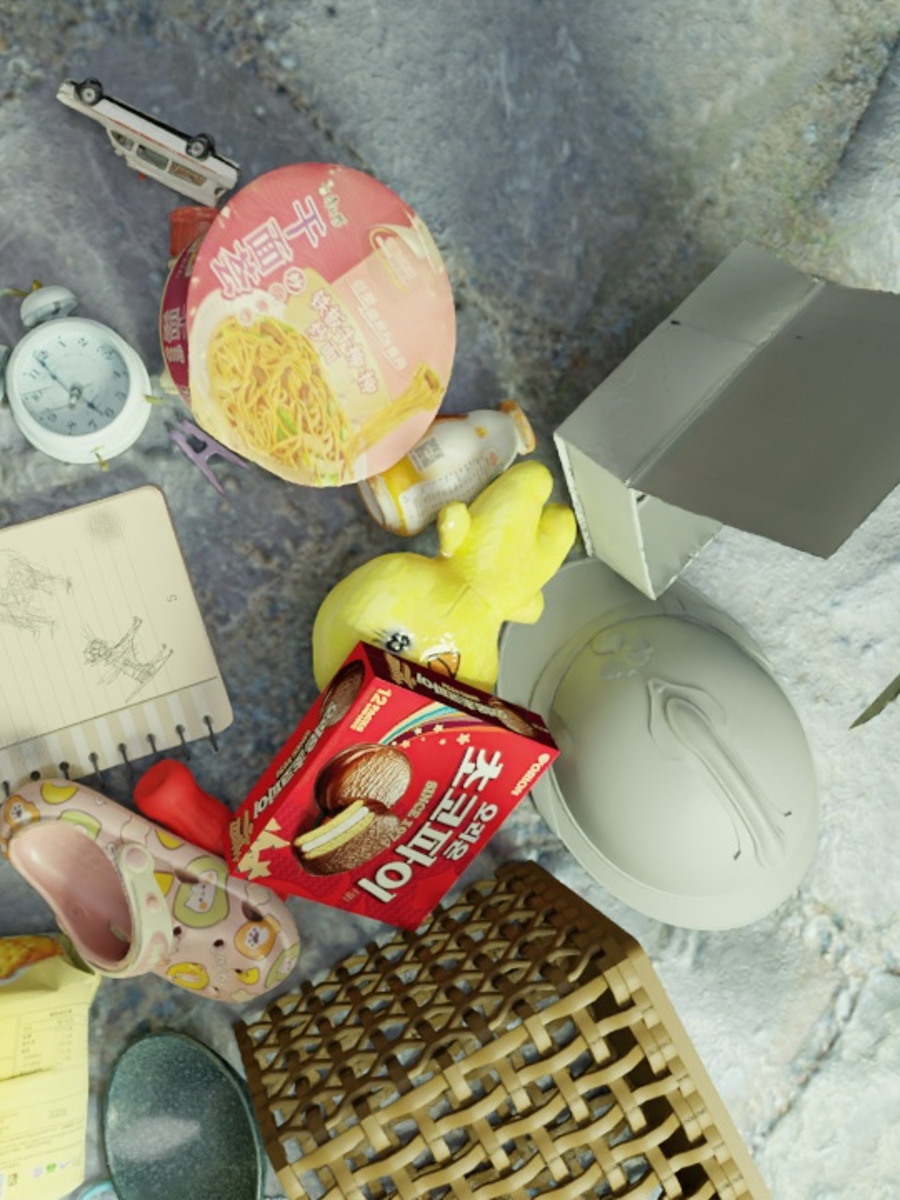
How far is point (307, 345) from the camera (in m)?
0.843
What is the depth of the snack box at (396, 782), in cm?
89.0
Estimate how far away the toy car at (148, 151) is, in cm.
90.3
